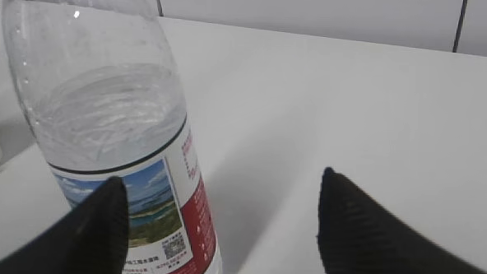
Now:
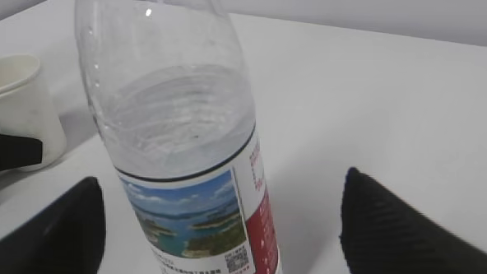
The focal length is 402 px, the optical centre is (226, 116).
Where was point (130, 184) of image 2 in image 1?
[64, 179]
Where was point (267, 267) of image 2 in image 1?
[205, 252]
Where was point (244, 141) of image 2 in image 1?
[175, 132]
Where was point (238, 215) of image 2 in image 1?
[172, 202]
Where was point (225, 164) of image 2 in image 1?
[158, 153]
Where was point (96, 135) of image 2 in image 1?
[33, 144]
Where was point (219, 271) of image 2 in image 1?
[157, 258]
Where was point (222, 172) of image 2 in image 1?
[155, 161]
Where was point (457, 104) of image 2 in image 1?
[376, 98]
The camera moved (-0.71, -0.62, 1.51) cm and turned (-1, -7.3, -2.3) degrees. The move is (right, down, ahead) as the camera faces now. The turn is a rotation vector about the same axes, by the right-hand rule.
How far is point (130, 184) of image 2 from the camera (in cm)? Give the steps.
Match in image 1: (64, 179)
Lens distortion: small
With the camera's turn undone = (64, 179) rotated by (1, 7.3, 2.3) degrees = (119, 164)
Parallax in y = 164 - 184 = -20 px
Pixels from centre = 164 - 116 = 48 px
Depth = (focal length × move down - pixels from centre × move ahead) / parallax = (402 × (-0.62) - 48 × 1.51) / (-20) = (-249.24 - 72.48) / (-20) = -321.72 / (-20) = 16.1 cm
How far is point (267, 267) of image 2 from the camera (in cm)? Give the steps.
Match in image 1: (205, 252)
Lens distortion: small
With the camera's turn undone = (205, 252) rotated by (1, 7.3, 2.3) degrees = (251, 244)
Parallax in y = 244 - 267 = -23 px
Pixels from centre = 244 - 116 = 128 px
Depth = (focal length × move down - pixels from centre × move ahead) / parallax = (402 × (-0.62) - 128 × 1.51) / (-23) = (-249.24 - 193.28) / (-23) = -442.52 / (-23) = 19.2 cm
